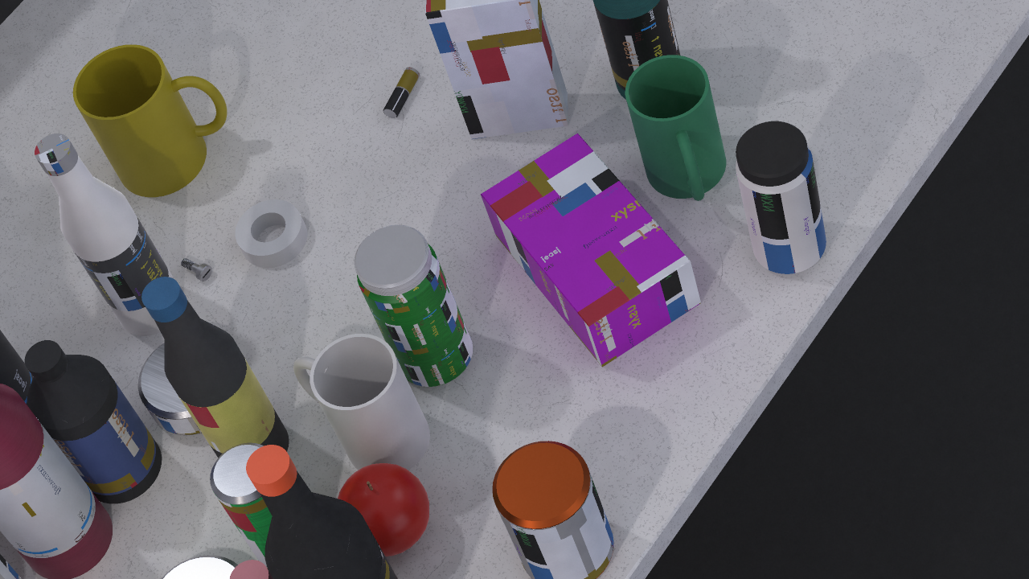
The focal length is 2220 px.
The distance of the bolt seen at 197,268 from the can seen at 553,512 is about 0.5 m.
The bolt seen at 197,268 has a depth from the camera of 1.9 m.
The 3D distance between the spot at pixel 829,521 and the box seen at 592,249 comes to 0.9 m.
Comparing the spot at pixel 31,428 and the spot at pixel 93,73, the more distant object is the spot at pixel 93,73.
Along the camera's viewing axis, the spot at pixel 215,380 is 1.7 m out.
